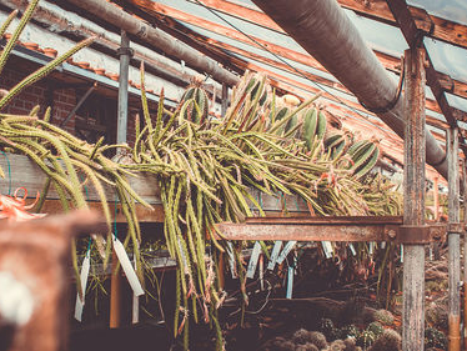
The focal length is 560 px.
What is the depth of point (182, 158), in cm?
157.3
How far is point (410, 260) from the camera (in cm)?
159.4
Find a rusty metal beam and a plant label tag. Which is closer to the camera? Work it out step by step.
Rusty metal beam: at (455, 242), depth: about 289.2 cm
Plant label tag: at (83, 287), depth: about 132.9 cm
Compare the depths: 132.9 < 289.2
Answer: plant label tag
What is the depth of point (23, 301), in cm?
66.3
